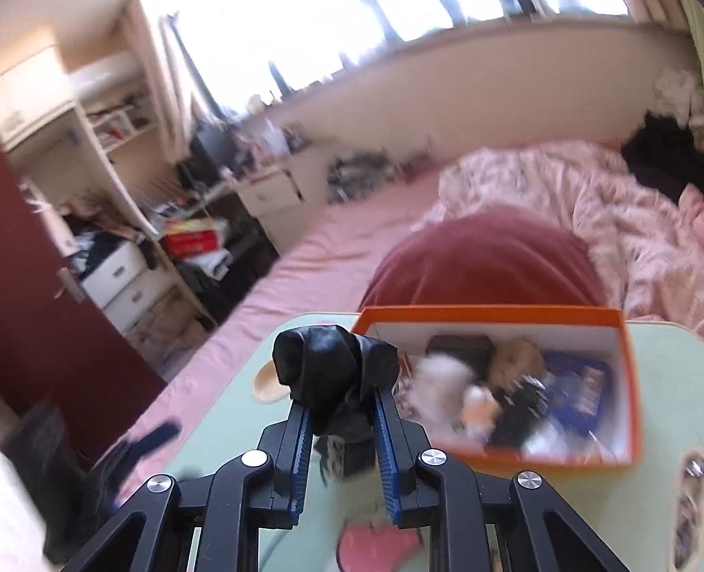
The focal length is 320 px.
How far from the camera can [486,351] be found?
247 mm

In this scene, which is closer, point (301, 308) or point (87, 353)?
point (301, 308)

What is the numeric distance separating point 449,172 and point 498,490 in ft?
2.64

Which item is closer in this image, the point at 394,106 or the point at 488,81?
the point at 488,81

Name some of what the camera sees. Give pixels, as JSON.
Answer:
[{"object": "orange box", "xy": [630, 377]}]

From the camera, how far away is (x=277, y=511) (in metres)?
0.06

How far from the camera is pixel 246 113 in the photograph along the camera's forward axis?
1698 millimetres

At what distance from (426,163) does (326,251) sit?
0.62 meters

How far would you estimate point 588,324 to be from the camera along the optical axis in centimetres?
20.1

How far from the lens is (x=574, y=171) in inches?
21.31

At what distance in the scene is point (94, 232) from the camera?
1411mm

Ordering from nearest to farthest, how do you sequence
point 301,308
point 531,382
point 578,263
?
point 531,382, point 578,263, point 301,308

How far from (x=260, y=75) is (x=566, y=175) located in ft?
5.61

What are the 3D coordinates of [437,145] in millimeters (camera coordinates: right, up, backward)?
(381, 633, -1292)

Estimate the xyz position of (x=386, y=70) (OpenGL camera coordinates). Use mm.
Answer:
(157, 951, -1158)

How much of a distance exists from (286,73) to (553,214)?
157.9 centimetres

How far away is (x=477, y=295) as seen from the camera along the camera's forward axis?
13.12 inches

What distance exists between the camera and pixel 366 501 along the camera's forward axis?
0.695 ft
